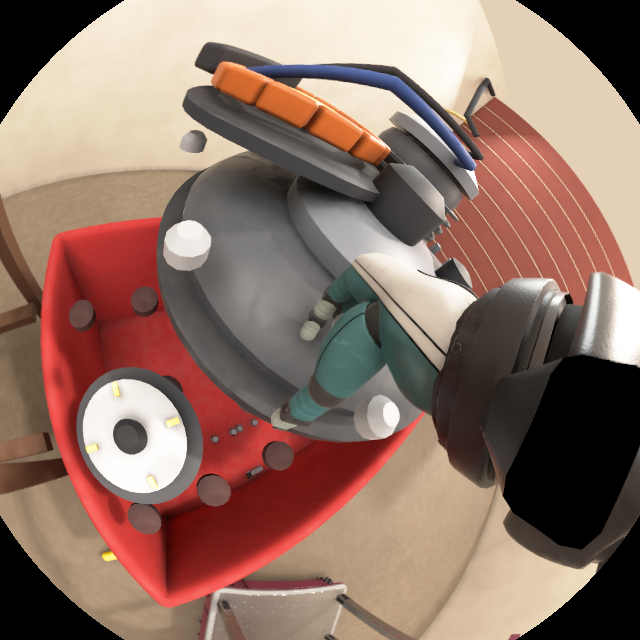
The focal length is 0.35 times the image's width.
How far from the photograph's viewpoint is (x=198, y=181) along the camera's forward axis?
0.243 metres

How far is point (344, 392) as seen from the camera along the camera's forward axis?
10.2cm

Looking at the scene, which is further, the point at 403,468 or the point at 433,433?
the point at 433,433

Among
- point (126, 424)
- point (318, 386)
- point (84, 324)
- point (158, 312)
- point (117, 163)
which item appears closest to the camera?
point (318, 386)

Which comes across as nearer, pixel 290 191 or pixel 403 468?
pixel 290 191

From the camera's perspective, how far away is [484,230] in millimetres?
1858

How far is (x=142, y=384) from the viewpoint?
8.77 inches

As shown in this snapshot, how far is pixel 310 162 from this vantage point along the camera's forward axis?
0.552 feet

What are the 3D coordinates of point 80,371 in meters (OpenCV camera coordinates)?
(-0.533, 0.115, 0.289)

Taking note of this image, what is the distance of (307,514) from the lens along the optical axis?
1.092 ft

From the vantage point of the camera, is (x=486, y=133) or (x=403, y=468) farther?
(x=486, y=133)

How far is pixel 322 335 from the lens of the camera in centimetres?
21.0

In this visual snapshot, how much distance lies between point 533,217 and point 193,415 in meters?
2.888

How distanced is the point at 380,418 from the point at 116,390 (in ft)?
0.985

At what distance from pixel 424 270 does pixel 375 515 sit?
1220 millimetres

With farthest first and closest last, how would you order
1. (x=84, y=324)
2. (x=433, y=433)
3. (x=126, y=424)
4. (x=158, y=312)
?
(x=433, y=433), (x=158, y=312), (x=84, y=324), (x=126, y=424)

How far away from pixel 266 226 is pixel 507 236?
2.617 metres

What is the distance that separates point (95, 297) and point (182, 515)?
0.728 m

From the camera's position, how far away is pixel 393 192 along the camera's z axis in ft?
0.752

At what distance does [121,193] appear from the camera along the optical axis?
80.0 cm

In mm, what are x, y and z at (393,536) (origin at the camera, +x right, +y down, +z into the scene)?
(412, 1212, 802)

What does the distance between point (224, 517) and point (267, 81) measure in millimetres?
811

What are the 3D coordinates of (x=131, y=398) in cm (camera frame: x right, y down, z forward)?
(-23.9, 9.9, 20.4)
